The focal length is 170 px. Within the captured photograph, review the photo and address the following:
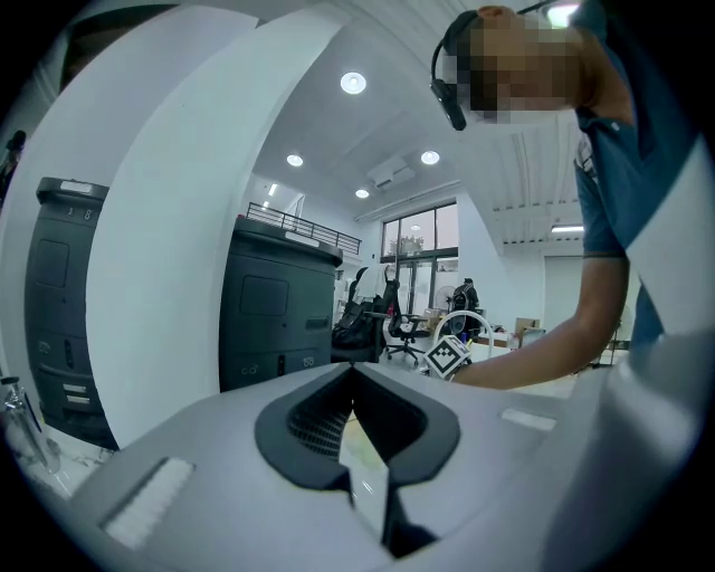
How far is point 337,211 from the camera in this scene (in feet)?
22.829

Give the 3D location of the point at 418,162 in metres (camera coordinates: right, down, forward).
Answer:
(1.993, -3.806, 4.394)

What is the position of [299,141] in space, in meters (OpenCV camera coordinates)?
(-1.666, -4.370, 4.084)

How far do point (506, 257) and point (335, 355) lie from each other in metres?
4.924

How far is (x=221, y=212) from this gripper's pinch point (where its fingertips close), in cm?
27.4

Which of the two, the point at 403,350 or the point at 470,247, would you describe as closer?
the point at 403,350

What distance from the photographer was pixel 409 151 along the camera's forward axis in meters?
4.116

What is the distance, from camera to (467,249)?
4295 millimetres

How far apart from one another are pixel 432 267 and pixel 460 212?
1980mm

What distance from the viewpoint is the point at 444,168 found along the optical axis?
427.7 cm

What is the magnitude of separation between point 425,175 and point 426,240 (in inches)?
88.60

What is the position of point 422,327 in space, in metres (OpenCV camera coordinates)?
(0.955, 0.615, 2.214)

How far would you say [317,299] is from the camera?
26.60 inches

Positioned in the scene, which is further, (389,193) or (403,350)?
(389,193)

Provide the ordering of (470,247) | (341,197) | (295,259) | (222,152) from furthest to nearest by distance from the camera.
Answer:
1. (341,197)
2. (470,247)
3. (295,259)
4. (222,152)

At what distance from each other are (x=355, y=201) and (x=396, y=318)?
6270 millimetres

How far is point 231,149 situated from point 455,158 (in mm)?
2036

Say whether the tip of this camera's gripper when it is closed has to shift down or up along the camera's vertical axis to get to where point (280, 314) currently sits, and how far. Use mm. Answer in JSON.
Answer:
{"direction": "down", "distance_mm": 54}

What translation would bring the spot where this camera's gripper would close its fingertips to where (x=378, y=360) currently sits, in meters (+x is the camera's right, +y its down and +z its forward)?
(0.160, 0.493, 1.022)

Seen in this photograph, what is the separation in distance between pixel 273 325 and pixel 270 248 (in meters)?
0.264

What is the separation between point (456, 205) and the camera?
15.633 feet

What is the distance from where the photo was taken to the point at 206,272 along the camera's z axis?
7.55 inches

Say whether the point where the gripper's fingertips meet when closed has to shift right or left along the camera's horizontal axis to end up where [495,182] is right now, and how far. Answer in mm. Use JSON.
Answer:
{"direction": "right", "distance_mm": 1972}

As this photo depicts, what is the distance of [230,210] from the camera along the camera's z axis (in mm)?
237

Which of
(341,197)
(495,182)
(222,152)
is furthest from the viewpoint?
(341,197)

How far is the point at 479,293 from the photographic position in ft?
12.946

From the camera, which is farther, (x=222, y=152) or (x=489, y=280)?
(x=489, y=280)
